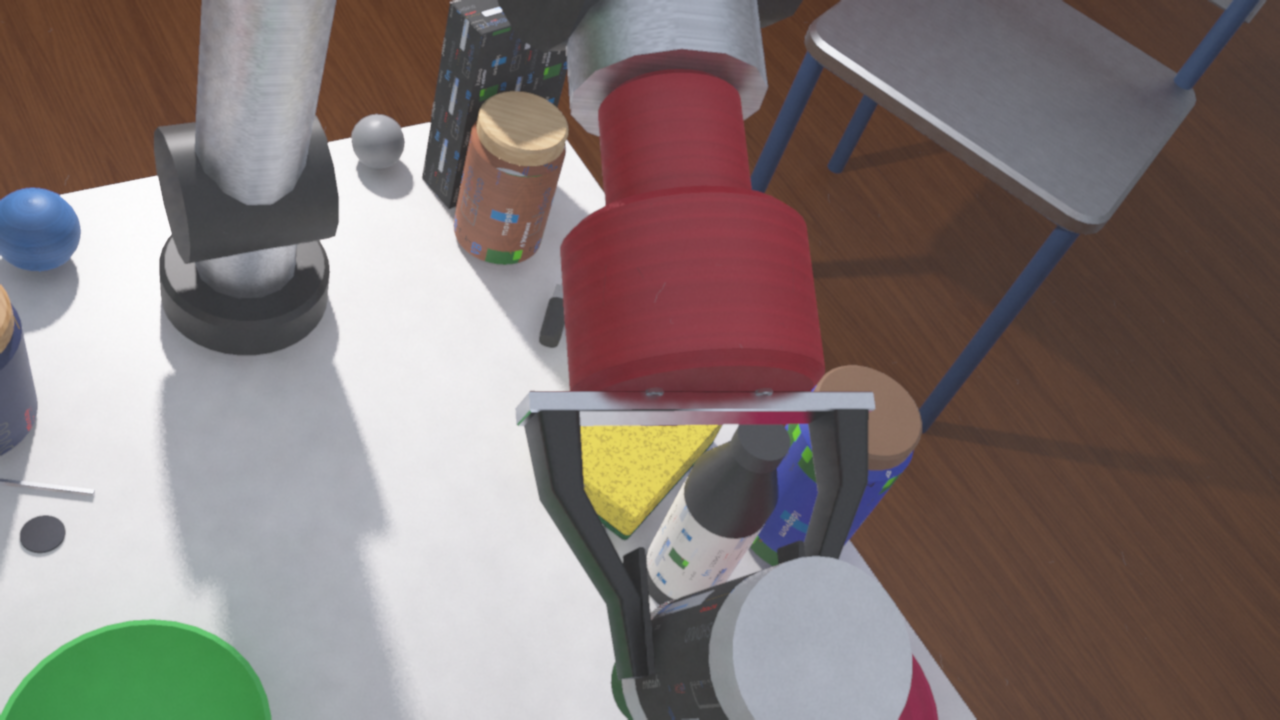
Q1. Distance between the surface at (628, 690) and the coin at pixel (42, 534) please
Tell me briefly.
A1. Best guess: 473 mm.

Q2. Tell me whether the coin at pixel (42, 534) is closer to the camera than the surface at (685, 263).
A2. no

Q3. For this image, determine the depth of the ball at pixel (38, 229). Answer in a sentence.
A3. It's about 755 mm away.

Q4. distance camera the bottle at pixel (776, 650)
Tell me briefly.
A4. 279 mm from the camera.

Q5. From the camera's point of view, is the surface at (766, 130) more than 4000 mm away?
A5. no

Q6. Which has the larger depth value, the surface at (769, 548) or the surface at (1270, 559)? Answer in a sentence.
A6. The surface at (1270, 559) is further away.

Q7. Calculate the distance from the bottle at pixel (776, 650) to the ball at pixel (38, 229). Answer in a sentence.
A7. I get 642 mm.

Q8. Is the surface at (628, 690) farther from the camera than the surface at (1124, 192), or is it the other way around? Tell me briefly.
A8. Farther: the surface at (1124, 192)

